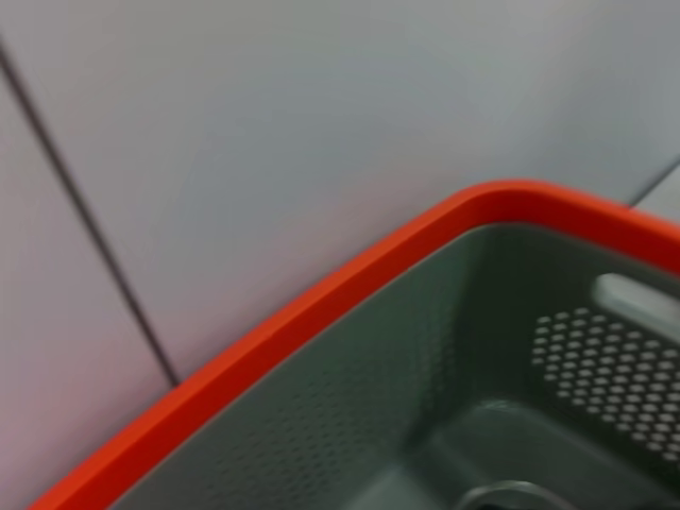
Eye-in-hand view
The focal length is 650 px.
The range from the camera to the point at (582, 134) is 50.2 cm.
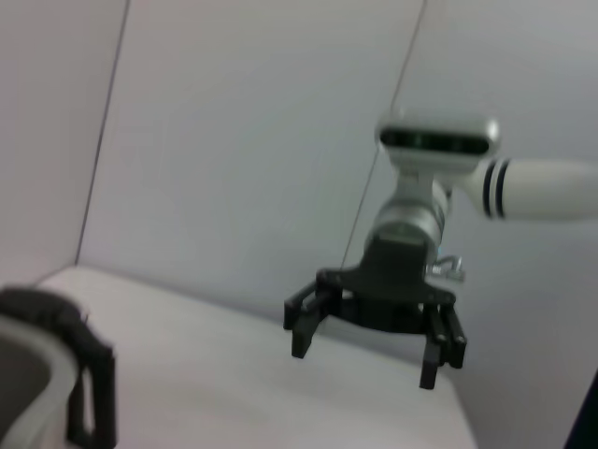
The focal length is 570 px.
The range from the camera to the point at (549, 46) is 76.9 cm.
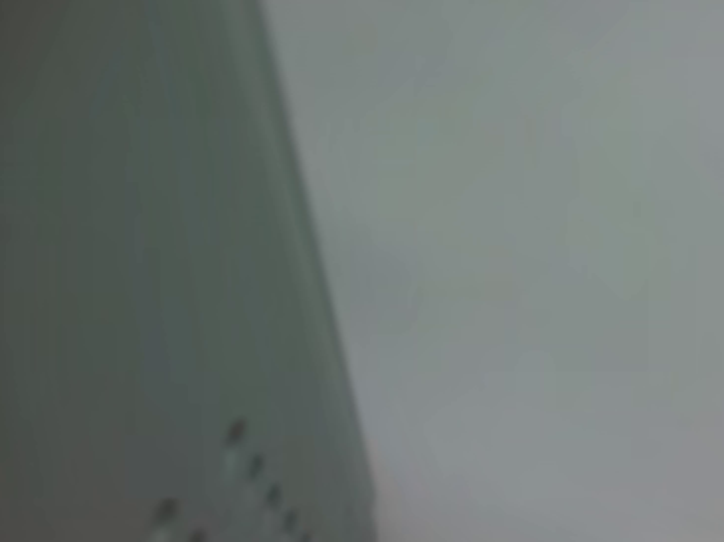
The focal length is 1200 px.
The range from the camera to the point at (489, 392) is 23.7 cm.
